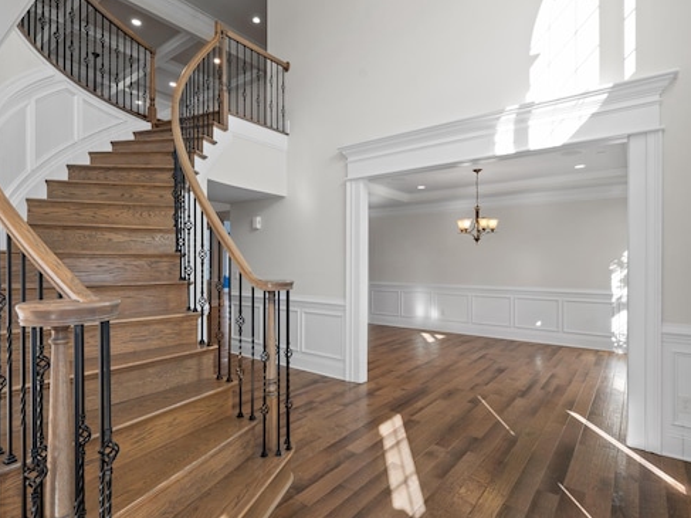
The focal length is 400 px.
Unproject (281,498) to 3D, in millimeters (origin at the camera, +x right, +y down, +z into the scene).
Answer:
(-353, 1317, 2153)

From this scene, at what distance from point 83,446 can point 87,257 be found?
1.83 meters

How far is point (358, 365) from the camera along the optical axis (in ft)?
14.4

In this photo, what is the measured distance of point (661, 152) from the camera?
9.50 feet

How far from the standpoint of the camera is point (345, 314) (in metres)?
4.46

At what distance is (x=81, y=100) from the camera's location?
4058 millimetres

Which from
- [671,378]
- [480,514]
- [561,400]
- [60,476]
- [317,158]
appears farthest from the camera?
[317,158]

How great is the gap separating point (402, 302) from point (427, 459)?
19.0 feet

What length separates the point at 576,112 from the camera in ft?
10.5

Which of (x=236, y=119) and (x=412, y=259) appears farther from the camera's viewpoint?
(x=412, y=259)

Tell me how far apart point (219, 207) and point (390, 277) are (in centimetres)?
388

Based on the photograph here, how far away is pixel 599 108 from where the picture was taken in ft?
10.2

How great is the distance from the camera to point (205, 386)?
7.65 feet

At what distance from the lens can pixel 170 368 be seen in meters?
2.31

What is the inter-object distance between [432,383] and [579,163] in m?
3.63

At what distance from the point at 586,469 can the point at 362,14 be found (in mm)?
4712

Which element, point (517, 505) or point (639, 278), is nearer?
point (517, 505)

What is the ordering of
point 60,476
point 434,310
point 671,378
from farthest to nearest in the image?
point 434,310 → point 671,378 → point 60,476

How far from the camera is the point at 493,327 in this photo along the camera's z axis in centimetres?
718

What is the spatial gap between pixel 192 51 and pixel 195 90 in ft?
12.8

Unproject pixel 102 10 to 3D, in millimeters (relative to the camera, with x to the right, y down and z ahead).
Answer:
(-2605, -2658, 4227)

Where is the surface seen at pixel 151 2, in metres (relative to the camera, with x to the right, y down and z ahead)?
(-2.89, -3.80, 5.87)
